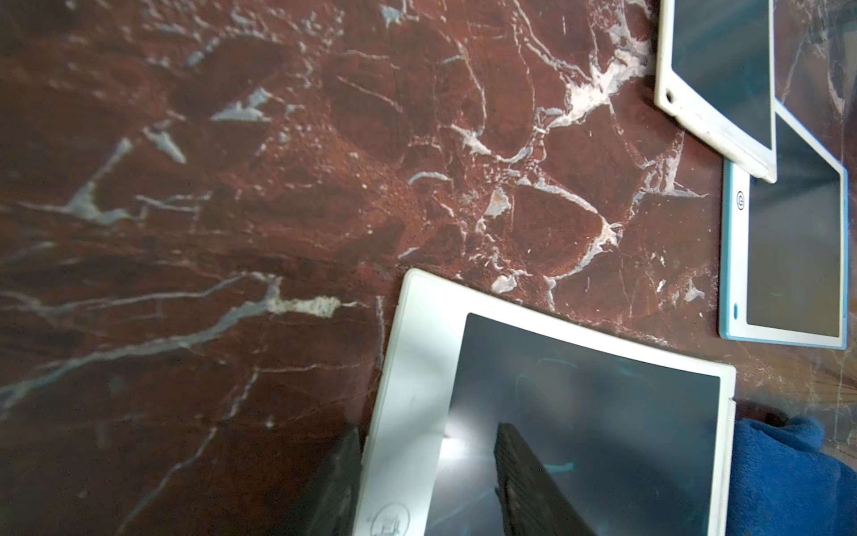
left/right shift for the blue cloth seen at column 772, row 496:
Right 22.1 cm.
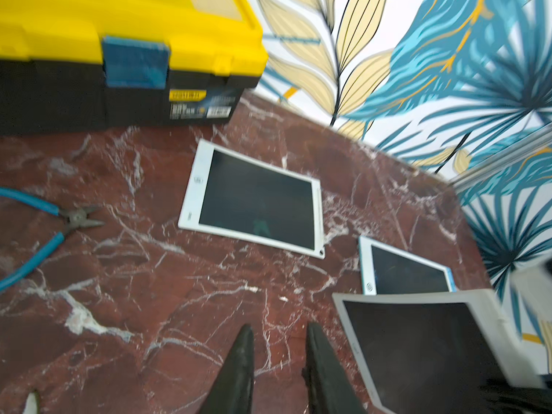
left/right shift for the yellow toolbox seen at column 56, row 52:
Left 21.3 cm.
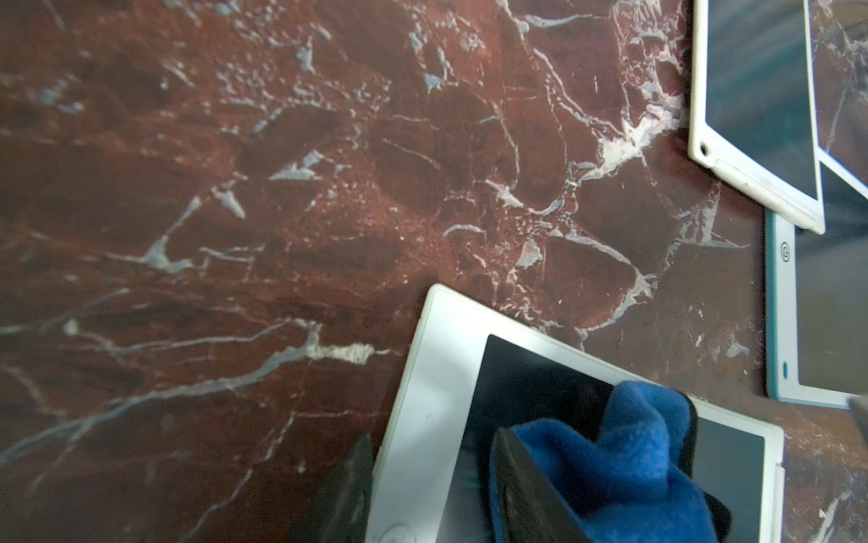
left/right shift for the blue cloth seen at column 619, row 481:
Right 5.3 cm.
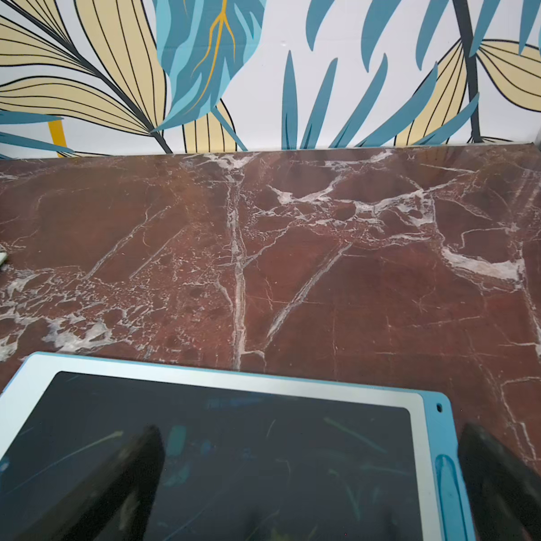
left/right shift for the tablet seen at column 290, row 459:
Left 1.1 cm.
